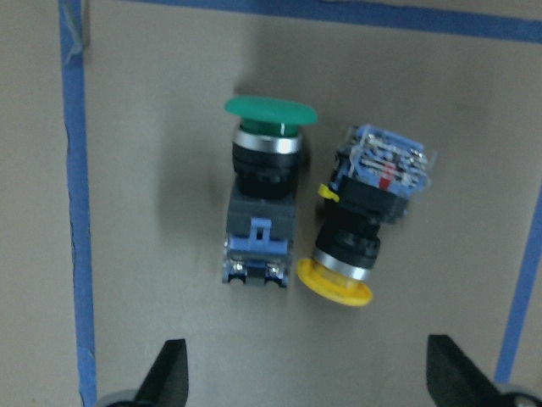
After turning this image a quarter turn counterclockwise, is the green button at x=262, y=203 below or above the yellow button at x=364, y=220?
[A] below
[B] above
A
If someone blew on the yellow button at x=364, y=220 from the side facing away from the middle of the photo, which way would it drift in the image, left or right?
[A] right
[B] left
B
